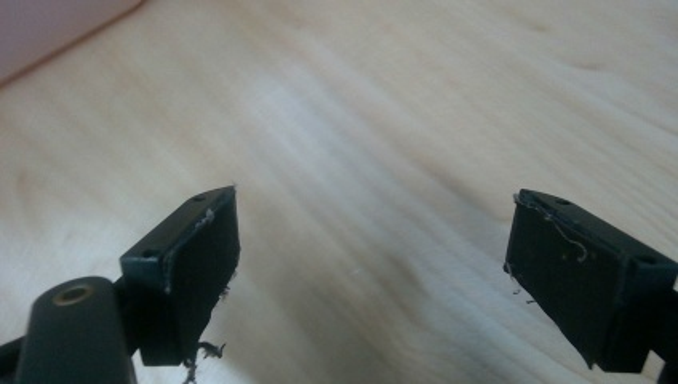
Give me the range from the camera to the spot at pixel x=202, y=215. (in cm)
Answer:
Maybe 7.8 centimeters.
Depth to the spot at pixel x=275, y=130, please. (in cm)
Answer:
Estimated at 14.5 centimeters.
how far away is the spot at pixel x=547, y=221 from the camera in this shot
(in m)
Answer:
The spot at pixel x=547, y=221 sits about 0.081 meters away.
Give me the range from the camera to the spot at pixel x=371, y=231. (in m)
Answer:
I'd say 0.135 meters.
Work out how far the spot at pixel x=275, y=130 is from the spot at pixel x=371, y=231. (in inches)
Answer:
roughly 2.3 inches
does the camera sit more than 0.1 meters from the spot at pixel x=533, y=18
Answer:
yep
